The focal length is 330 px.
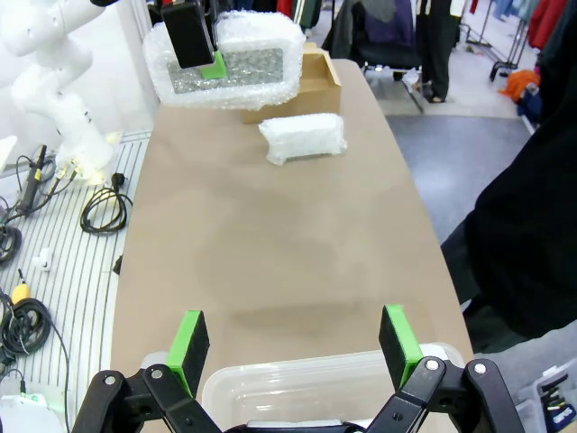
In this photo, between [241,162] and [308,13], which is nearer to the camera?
[241,162]

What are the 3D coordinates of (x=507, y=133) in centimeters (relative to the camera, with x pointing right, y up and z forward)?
(176.2, 73.3, 218.2)

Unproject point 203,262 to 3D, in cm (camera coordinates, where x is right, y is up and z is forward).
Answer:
(-15.2, -6.8, 56.8)

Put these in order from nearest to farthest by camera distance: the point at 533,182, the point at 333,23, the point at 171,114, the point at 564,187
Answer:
the point at 564,187 < the point at 533,182 < the point at 171,114 < the point at 333,23

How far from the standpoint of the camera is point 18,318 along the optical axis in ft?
1.938

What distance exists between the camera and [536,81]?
2157 millimetres

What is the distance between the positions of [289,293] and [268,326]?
65mm

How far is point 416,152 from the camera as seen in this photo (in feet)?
6.635

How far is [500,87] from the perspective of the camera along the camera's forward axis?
8.464 feet

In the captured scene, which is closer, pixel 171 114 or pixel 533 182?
pixel 533 182

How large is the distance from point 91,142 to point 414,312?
0.934m

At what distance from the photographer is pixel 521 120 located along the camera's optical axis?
7.514ft

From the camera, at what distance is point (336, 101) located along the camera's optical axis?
74.2 centimetres

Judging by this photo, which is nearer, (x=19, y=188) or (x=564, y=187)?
(x=564, y=187)

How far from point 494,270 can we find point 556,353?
1.282 m

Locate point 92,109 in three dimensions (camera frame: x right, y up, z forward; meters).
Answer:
(-1.292, 0.751, 1.806)

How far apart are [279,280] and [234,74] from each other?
35.2 centimetres

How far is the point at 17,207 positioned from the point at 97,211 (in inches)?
12.83

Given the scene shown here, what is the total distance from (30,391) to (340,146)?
913 millimetres

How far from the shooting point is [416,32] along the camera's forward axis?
2004mm

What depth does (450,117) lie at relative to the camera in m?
2.249

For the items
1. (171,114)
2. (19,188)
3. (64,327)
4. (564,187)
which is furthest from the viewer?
(19,188)

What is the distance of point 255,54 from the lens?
26.8 centimetres
